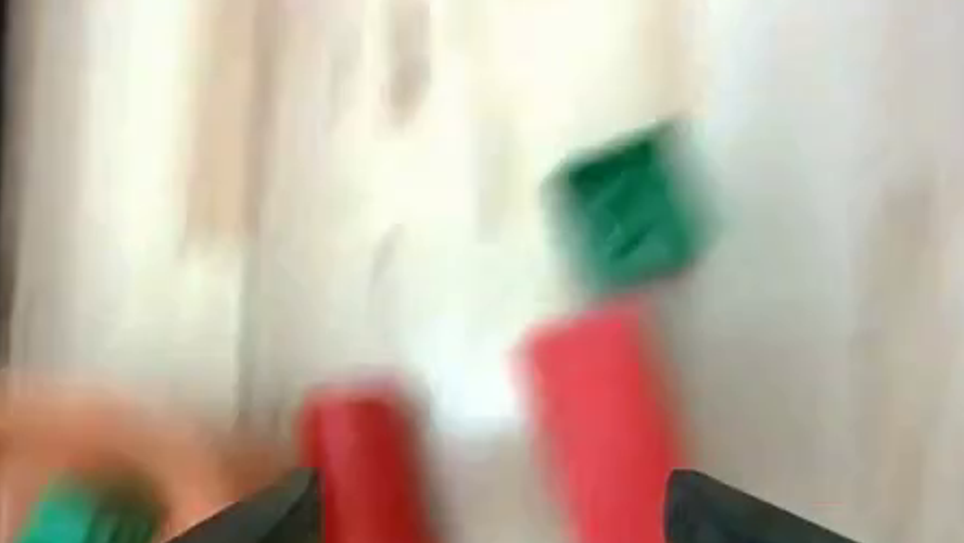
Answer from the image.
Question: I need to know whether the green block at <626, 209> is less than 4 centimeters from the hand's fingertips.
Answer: No.

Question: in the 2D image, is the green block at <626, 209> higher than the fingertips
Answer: Yes.

